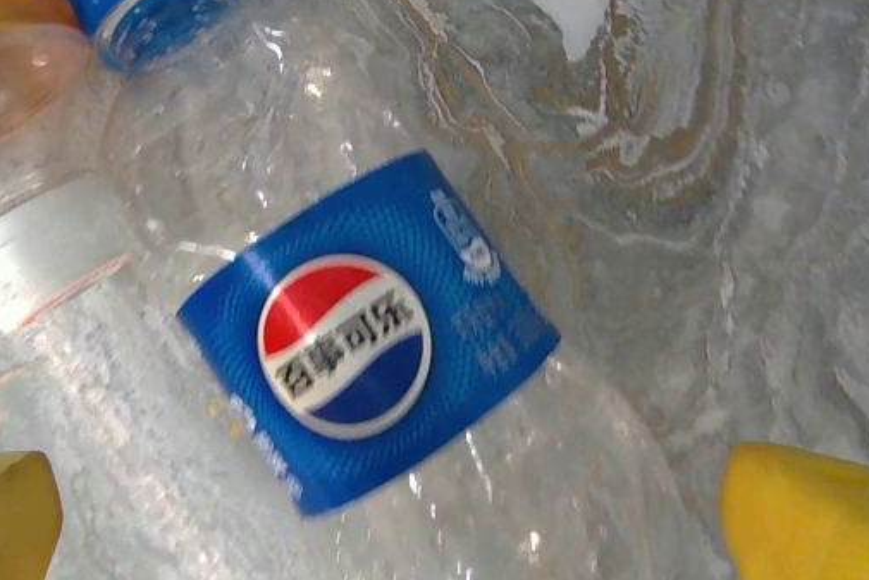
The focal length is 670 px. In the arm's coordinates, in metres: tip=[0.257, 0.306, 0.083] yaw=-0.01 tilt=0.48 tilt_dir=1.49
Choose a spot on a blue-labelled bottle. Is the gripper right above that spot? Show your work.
Blue-labelled bottle: at (367, 329)
Spot straight below the gripper: (389, 466)
Offset right in the image ≈ -0.003 m
Offset up in the image ≈ 0.020 m
Image right, in the arm's axes = (cos(yaw), sin(yaw)) = (cos(-0.01), sin(-0.01)) = (1.000, -0.010)
Image up, in the arm's axes = (-sin(yaw), cos(yaw)) = (0.010, 1.000)
Move = offset right × image right + offset up × image up = -0.003 × (1.000, -0.010) + 0.020 × (0.010, 1.000) = (-0.003, 0.020) m
New position = tip + move = (0.257, 0.306) + (-0.003, 0.020) = (0.254, 0.326) m
Distance to move = √((-0.003)² + 0.020²) = 0.02022 m
Lined up (within 0.02 m)? 0.02022 ≥ 0.02, so no
